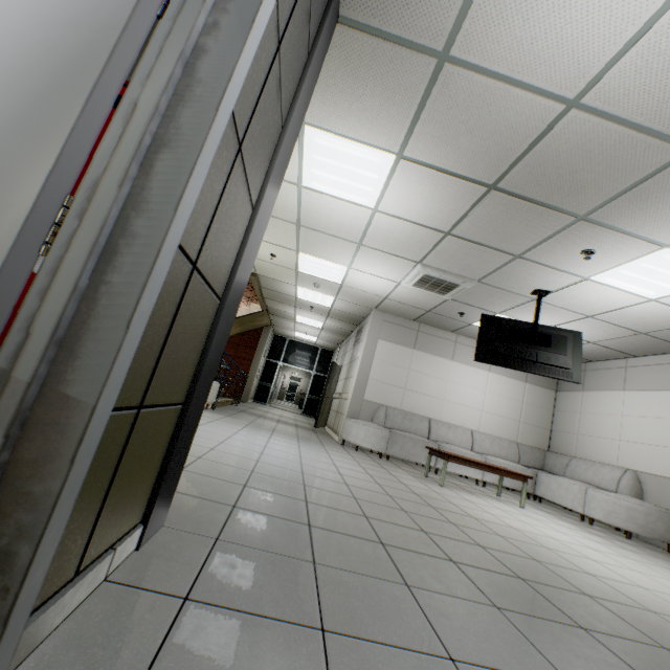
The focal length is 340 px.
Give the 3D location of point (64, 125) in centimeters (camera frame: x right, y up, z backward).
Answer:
(-67, 52, -83)

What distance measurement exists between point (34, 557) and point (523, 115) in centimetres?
357

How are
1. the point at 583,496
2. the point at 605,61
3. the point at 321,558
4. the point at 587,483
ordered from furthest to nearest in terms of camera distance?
1. the point at 587,483
2. the point at 583,496
3. the point at 605,61
4. the point at 321,558

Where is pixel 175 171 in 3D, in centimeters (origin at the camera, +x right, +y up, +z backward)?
(-43, 44, -91)

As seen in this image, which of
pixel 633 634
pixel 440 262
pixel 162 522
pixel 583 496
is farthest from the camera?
pixel 583 496

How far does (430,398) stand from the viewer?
8070mm

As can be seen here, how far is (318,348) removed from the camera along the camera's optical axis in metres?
16.0

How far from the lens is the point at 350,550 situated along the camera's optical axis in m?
1.97

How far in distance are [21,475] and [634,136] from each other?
390 centimetres

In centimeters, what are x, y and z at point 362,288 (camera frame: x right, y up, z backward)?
(59, 99, -711)

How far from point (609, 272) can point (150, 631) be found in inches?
214

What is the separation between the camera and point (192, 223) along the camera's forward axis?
1.06 m

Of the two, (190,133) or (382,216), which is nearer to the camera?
(190,133)

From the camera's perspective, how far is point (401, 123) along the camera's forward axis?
9.71 feet

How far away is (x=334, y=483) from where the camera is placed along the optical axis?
11.7 feet

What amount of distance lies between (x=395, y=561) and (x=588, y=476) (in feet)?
22.2

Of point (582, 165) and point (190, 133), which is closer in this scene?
point (190, 133)

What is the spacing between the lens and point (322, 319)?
35.2ft

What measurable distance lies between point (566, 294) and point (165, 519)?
226 inches

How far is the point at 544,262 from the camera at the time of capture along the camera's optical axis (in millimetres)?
4410

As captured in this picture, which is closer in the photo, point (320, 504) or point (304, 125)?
point (320, 504)

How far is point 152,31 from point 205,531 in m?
2.73

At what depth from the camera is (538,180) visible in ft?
10.4
